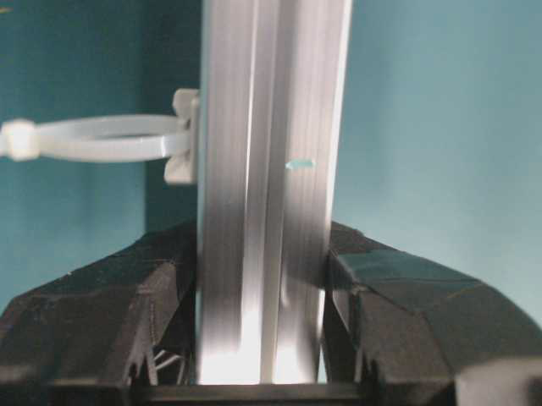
Which sits further from the lens, the spot at <390, 46> or the spot at <261, 318>? the spot at <390, 46>
So how far is the spot at <261, 318> from the spot at <76, 173>? 8.8 centimeters
What distance separates the spot at <395, 61> from the camera? 17.0 centimeters
Tell me how far into the scene the spot at <76, 173> sits, measured from the camera. 17.7 centimeters
What's the depth to the spot at <540, 148>? 17.8 centimeters
Estimate the distance between the camera and the spot at <128, 66>. 16.8 centimeters
